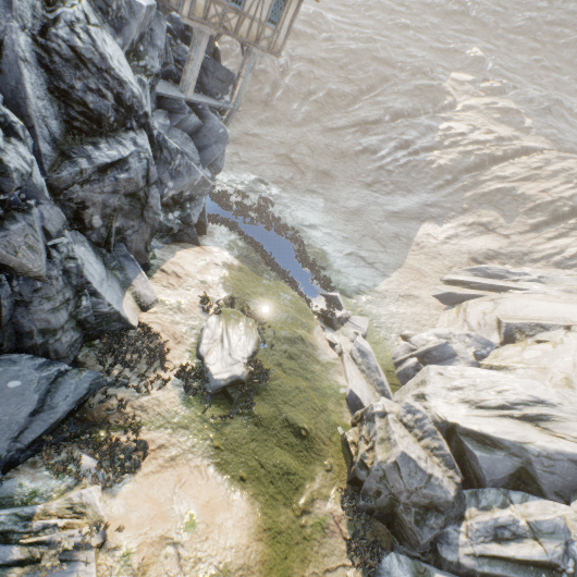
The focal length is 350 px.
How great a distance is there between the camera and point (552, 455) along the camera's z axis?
1125 centimetres

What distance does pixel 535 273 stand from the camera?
86.9ft

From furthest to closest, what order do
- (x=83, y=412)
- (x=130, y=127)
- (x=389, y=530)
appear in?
(x=389, y=530) > (x=130, y=127) > (x=83, y=412)

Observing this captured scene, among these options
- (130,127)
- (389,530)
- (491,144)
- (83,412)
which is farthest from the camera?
(491,144)

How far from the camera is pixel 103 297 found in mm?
9037

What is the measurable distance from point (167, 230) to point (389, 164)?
27.0 meters

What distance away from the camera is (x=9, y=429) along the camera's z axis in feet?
22.5

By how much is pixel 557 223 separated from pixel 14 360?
39.9m

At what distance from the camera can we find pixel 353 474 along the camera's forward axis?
11.5 metres

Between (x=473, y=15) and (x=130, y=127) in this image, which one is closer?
(x=130, y=127)

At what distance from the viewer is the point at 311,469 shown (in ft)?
36.6

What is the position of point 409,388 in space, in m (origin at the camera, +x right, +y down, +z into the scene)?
(5.32, 4.34, 15.80)

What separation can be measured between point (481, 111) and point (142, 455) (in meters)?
55.5

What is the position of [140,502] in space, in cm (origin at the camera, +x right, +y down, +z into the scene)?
(-314, 451, 761)

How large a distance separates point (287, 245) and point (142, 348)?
49.7 ft

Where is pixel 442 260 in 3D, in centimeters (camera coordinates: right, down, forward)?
(1203, -226, 2752)

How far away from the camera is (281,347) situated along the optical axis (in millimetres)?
14035

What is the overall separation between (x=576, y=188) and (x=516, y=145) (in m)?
9.10

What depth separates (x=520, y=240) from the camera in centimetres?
3011

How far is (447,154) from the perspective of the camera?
36740mm

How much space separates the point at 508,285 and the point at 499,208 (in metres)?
12.0

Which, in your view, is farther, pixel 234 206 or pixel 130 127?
pixel 234 206

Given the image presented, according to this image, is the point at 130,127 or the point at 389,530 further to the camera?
the point at 389,530
